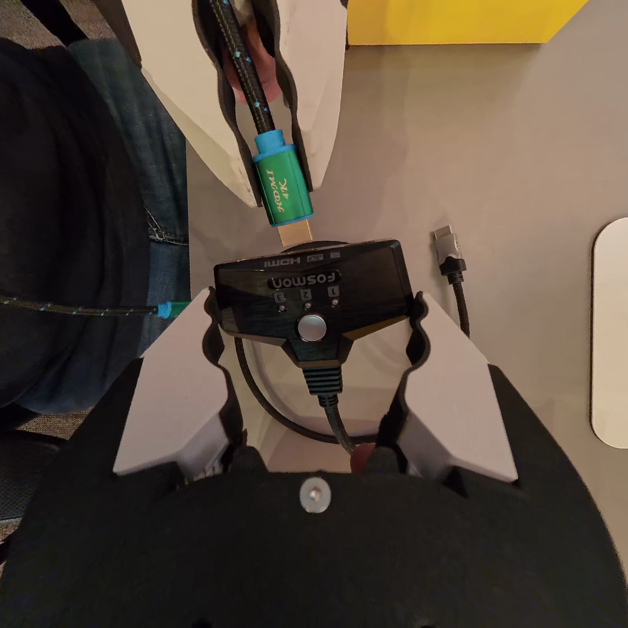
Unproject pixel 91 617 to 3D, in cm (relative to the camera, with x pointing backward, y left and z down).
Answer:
(-3.7, 3.1, 4.2)

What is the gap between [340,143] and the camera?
0.871 ft

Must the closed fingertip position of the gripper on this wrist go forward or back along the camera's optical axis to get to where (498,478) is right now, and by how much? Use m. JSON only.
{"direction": "back", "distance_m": 0.096}

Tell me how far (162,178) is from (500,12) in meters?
0.35

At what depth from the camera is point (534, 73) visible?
25.1 centimetres

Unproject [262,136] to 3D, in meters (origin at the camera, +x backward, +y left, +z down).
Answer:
(-0.098, 0.019, -0.066)

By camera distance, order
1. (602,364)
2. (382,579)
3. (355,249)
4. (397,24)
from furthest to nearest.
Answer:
(602,364)
(397,24)
(355,249)
(382,579)

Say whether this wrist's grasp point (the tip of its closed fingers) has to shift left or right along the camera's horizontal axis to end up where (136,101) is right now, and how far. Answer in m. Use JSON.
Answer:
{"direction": "left", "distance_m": 0.190}

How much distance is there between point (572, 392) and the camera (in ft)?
0.88

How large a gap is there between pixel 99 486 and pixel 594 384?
1.270 feet

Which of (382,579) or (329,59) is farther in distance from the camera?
(329,59)

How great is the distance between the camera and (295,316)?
5.10 inches

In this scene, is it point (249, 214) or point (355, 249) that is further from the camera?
point (249, 214)

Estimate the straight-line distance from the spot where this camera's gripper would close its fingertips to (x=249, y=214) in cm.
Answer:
16.6

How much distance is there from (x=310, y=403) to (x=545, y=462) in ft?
0.79

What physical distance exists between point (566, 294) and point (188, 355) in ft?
1.12

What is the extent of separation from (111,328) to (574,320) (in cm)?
47.9

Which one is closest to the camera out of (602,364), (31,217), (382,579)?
(382,579)

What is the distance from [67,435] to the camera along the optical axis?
1059 millimetres

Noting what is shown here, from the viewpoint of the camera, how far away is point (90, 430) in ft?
0.21

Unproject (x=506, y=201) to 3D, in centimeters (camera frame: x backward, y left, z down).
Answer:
(-26.0, -19.0, -11.1)

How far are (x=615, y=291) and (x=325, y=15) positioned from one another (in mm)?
344

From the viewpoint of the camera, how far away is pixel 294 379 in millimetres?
283

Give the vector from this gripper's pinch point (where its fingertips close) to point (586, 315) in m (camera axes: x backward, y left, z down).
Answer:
(-0.110, -0.271, 0.016)

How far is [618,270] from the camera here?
25.5 centimetres

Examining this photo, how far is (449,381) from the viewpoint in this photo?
0.08 m

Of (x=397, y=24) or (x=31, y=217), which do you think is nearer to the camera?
(x=31, y=217)
